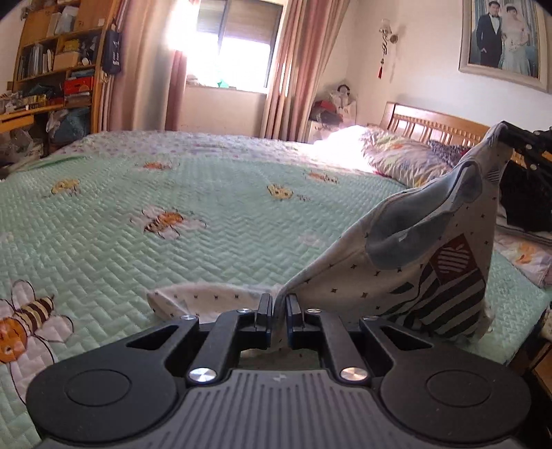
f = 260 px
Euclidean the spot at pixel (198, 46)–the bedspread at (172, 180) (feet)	9
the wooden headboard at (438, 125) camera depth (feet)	5
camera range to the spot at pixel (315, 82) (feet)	8
